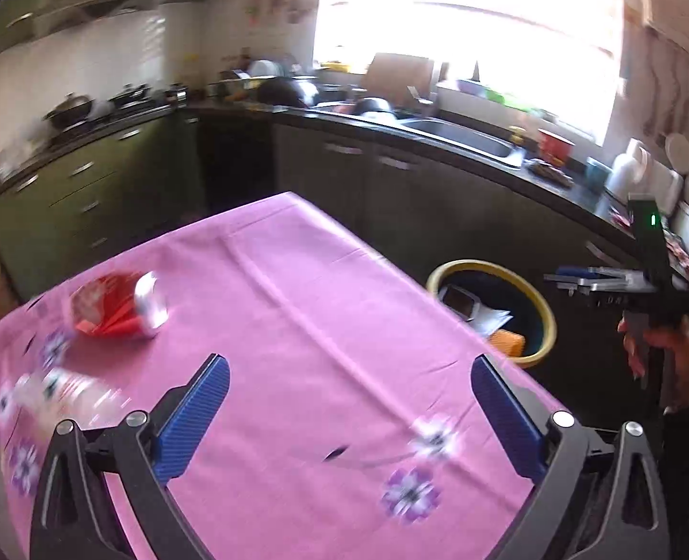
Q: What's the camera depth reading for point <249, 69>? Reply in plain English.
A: Roughly 135.6 centimetres from the viewpoint.
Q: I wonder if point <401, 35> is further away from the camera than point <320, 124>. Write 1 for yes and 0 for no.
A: 1
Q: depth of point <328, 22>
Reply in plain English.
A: Close to 112.3 centimetres.
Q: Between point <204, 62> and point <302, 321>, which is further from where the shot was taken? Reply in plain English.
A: It's point <204, 62>.
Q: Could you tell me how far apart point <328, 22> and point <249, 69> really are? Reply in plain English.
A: I get 54.6 centimetres.
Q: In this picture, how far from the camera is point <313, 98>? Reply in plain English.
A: Around 106.1 centimetres.
